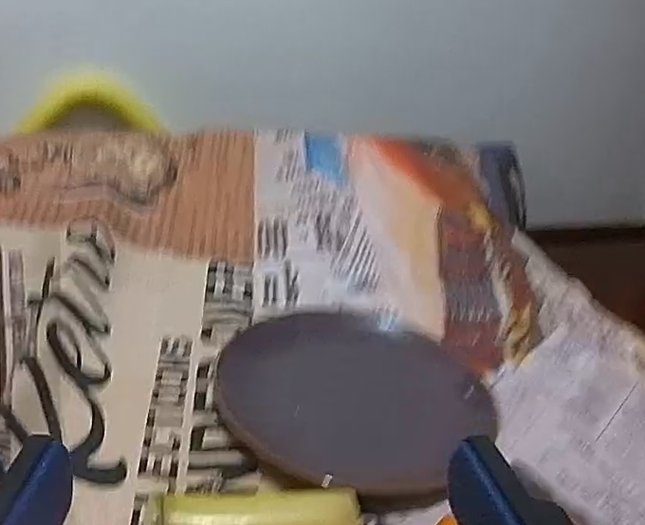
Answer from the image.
* **point [550, 368] observed depth:** 0.452 meters
* **point [289, 376] observed depth:** 0.402 meters
* **point [320, 141] observed depth:** 0.731 meters
* **point [98, 421] observed depth:** 0.339 meters
* **point [529, 142] observed depth:** 1.786 meters
* **point [594, 250] observed depth:** 2.067 meters
* **viewer distance to point [159, 380]:** 0.386 meters
